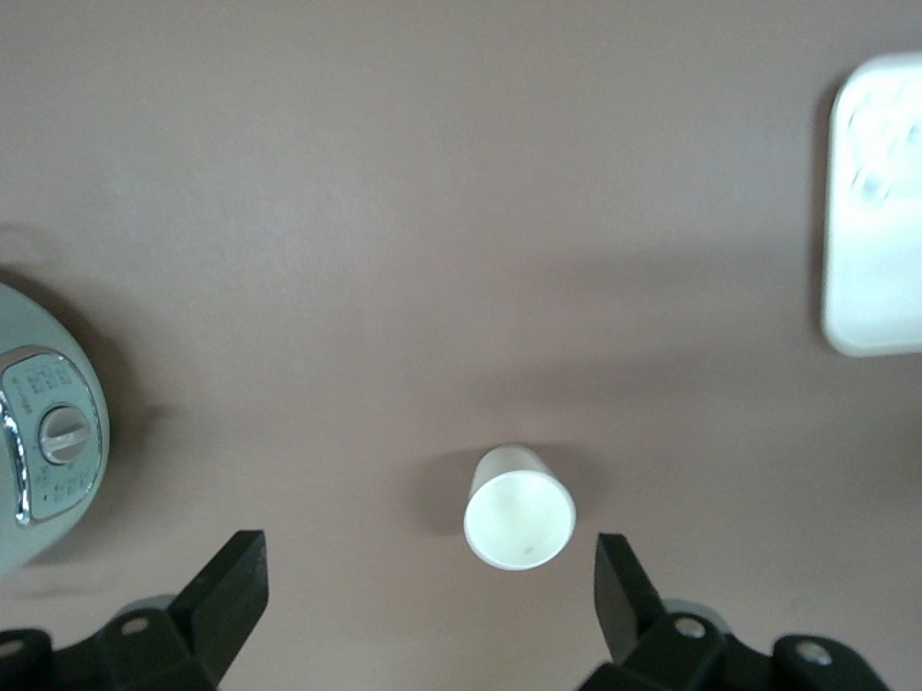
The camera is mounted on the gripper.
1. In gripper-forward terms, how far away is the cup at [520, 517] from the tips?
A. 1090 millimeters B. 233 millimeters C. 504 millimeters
B
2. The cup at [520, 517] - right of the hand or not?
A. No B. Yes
B
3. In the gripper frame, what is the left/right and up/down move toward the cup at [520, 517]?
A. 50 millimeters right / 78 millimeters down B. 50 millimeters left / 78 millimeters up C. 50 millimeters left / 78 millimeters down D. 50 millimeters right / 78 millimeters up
A
